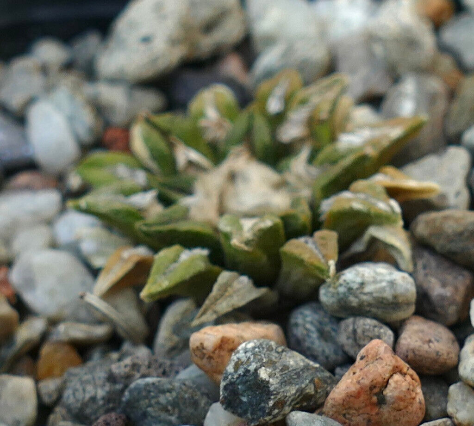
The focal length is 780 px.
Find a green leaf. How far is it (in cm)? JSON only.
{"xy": [180, 274], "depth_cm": 8.0}
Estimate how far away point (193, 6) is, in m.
0.114
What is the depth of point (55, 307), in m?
0.090
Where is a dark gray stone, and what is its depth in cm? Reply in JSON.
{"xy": [315, 335], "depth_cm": 7.8}
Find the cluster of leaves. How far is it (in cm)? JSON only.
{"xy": [255, 194], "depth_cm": 9.2}
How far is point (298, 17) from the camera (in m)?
0.115
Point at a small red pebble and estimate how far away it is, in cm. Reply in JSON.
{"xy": [116, 139], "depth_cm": 11.1}
